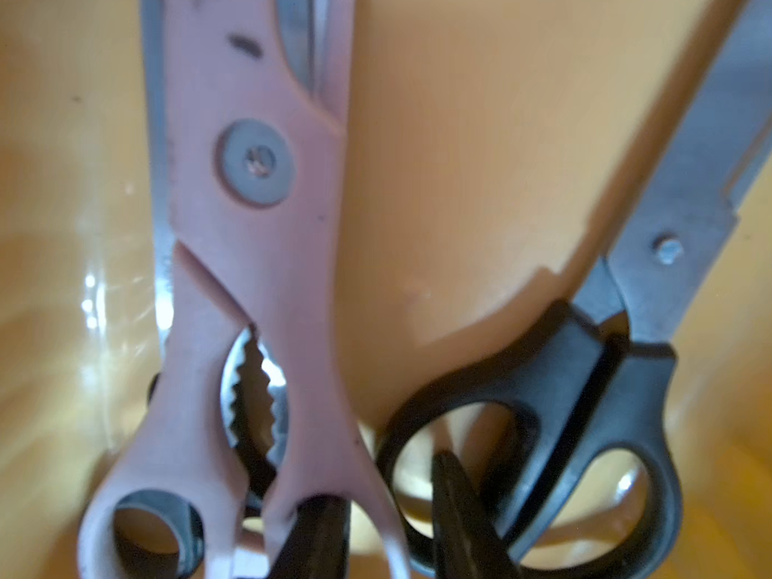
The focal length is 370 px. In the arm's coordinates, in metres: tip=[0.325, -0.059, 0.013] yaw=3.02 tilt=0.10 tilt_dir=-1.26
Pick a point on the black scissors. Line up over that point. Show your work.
Black scissors: pixel (582, 387)
Where the gripper would land: (392, 472)
Gap right in the image ≈ 0.042 m
Gap up in the image ≈ 0.027 m
Image right, in the arm's axes = (cos(yaw), sin(yaw)) = (cos(3.02), sin(3.02)) = (-0.993, 0.121)
Image up, in the arm's axes = (-sin(yaw), cos(yaw)) = (-0.121, -0.993)
Move = gap right × image right + gap up × image up = 0.042 × (-0.993, 0.121) + 0.027 × (-0.121, -0.993) = (-0.045, -0.022) m
Goal = tip + move = (0.325, -0.059) + (-0.045, -0.022) = (0.280, -0.081) m
Distance to move = √((-0.045)² + (-0.022)²) = 0.050 m
Already lined up (within 0.02 m)? 0.050 ≥ 0.02, so no
